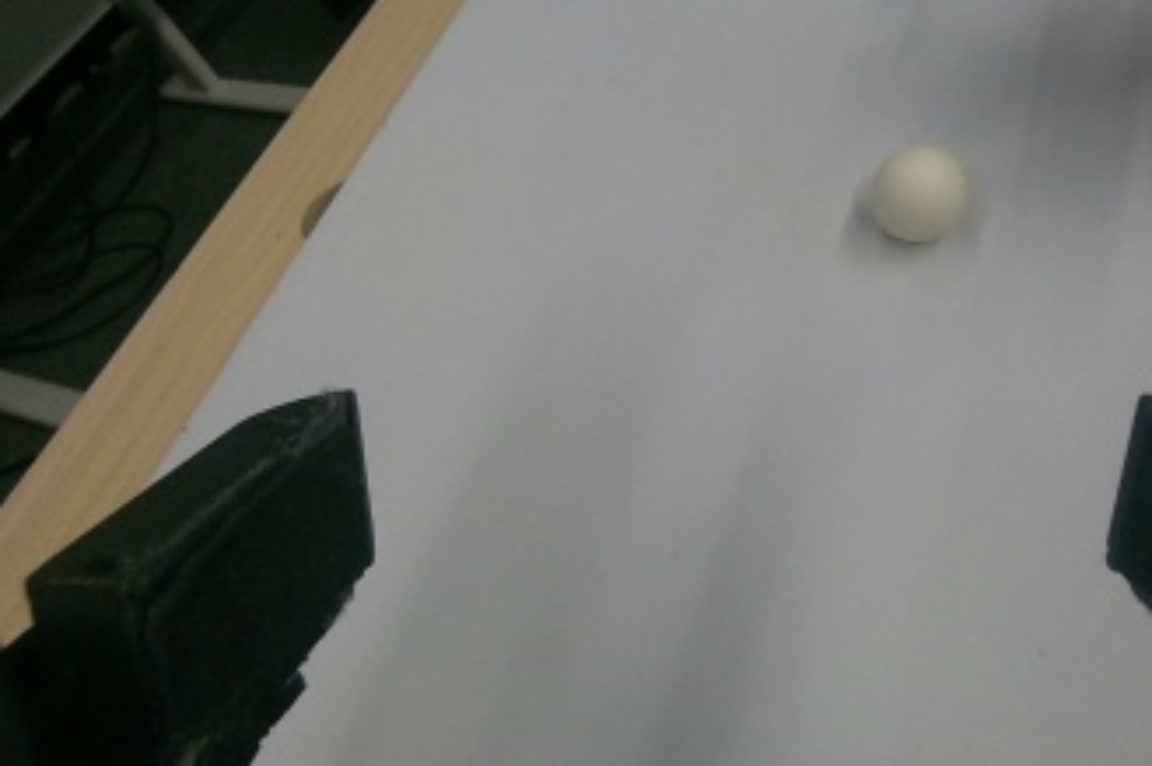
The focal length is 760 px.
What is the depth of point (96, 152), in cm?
168.9
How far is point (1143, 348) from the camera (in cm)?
29.5
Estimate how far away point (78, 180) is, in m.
1.651
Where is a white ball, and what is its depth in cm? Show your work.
Position in the image: (922, 187)
Endpoints: (870, 194), (968, 194)
Apparent size = 968 - 870 = 98 px
Physical size ≈ 3.9 cm
Distance from the camera = focal length · physical size / apparent size = 760 · 3.9 / 98 = 30.2 cm
